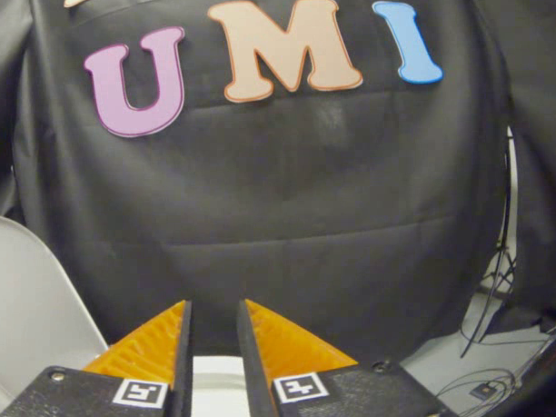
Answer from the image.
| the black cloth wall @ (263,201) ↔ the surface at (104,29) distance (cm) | 74.0 |
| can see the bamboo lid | N |
